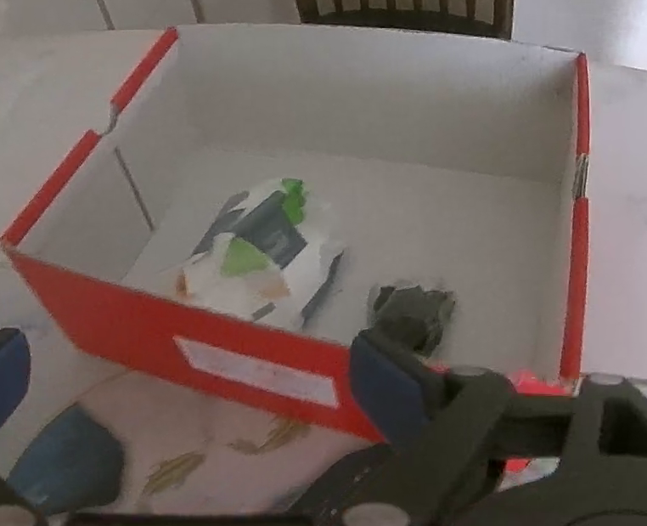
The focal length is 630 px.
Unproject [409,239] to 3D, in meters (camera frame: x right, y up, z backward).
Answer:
(0.056, 0.015, -0.407)

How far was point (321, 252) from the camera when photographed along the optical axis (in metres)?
0.38

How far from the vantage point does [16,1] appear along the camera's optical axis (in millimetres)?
778

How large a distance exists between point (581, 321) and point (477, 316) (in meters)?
0.13

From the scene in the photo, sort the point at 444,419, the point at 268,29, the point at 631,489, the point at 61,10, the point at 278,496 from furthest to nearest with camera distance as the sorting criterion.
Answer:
the point at 61,10 → the point at 268,29 → the point at 278,496 → the point at 444,419 → the point at 631,489

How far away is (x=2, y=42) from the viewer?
24.04 inches

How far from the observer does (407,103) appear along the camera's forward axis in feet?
1.33

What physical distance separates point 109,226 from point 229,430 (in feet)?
0.49

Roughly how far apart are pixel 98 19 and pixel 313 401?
91.4cm

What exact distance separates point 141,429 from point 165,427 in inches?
0.59

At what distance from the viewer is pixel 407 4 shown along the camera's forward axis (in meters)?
1.15

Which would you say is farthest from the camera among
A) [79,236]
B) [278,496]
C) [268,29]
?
[268,29]

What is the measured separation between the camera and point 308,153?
46.5cm

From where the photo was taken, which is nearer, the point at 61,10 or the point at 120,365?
the point at 120,365

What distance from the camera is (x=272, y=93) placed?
432 millimetres

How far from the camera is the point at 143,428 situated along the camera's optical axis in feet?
1.13

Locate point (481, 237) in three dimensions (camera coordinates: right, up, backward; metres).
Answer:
(0.103, 0.015, -0.399)

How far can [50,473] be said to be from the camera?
12.98 inches

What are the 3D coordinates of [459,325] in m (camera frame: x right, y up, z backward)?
(0.080, -0.037, -0.363)

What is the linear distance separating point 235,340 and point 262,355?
15 mm

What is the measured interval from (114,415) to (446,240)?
0.758 ft

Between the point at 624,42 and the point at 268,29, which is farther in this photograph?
the point at 624,42

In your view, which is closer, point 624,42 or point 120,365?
point 120,365
